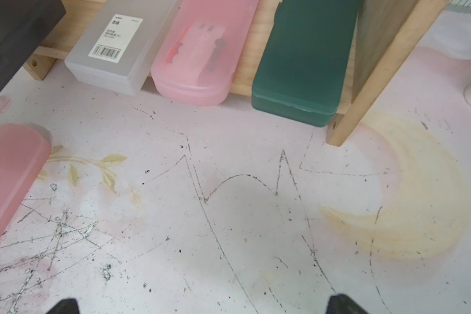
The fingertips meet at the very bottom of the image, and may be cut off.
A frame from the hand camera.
| gripper-frame in-plane end effector move to the pink case located at [210, 26] | Right: 0.8 centimetres and up: 8.1 centimetres. |
| L/R of the dark green case located at [308, 35] w.r.t. gripper | Right. |
| the dark green case located at [308, 35] approach-axis distance ahead of gripper | 19.2 centimetres. |
| the pink case located at [210, 26] forward offset from the jaw tips along the gripper's pointing direction | 22.1 centimetres. |
